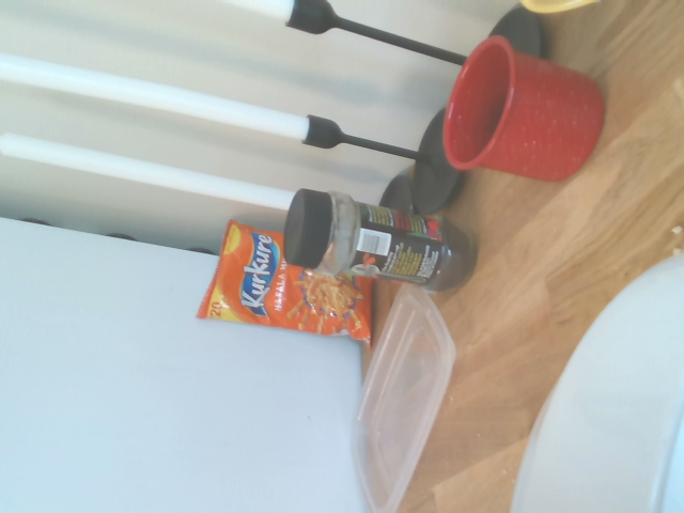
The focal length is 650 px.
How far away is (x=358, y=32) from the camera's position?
1.845 ft

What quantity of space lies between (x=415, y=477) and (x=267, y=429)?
17.3 centimetres

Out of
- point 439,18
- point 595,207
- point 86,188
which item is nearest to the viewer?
point 595,207

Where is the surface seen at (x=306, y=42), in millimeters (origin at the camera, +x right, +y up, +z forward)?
(-37, 200, 620)

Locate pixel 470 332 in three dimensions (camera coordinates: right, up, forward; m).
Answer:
(0.101, -0.065, 0.525)

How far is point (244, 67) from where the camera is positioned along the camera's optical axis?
0.641 metres

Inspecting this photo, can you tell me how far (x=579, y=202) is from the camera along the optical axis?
1.396 feet

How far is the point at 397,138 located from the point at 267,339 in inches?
10.48

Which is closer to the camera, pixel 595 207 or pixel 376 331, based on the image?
pixel 595 207

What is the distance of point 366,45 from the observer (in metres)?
0.624

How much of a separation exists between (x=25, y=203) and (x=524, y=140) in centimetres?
62.5

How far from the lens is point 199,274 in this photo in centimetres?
75.0

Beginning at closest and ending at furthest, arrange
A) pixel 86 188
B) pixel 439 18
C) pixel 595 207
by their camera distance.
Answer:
1. pixel 595 207
2. pixel 439 18
3. pixel 86 188

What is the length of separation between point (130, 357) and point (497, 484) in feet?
1.291

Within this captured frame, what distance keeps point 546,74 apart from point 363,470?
1.413ft

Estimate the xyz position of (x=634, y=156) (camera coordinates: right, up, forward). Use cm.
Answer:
(17.1, 5.7, 38.8)

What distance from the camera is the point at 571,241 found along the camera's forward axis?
42.8 cm

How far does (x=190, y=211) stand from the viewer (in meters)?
0.789

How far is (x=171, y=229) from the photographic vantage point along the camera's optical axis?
818mm

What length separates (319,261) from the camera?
506mm

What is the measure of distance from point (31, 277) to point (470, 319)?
1.515ft

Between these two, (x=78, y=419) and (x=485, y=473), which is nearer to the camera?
(x=485, y=473)
